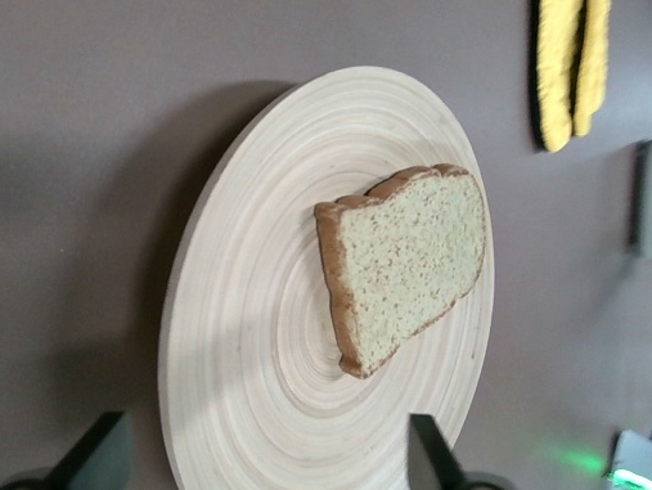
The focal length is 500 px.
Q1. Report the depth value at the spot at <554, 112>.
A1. ~59.5 centimetres.

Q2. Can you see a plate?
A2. Yes.

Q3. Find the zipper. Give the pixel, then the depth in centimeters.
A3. Zipper not visible.

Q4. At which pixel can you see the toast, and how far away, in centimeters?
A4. <405, 265>, 33.5 centimetres

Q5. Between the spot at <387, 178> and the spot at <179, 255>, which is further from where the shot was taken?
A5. The spot at <387, 178>.

